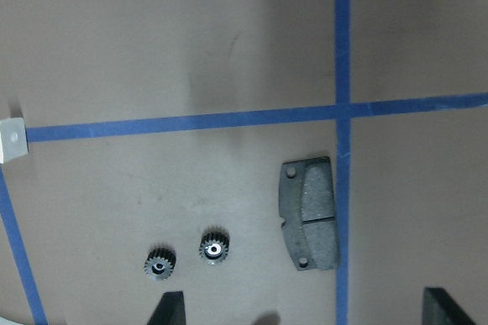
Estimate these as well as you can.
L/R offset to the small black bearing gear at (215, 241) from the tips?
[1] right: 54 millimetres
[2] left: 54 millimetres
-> [2]
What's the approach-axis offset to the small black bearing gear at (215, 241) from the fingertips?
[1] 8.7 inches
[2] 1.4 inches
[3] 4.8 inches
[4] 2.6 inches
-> [3]
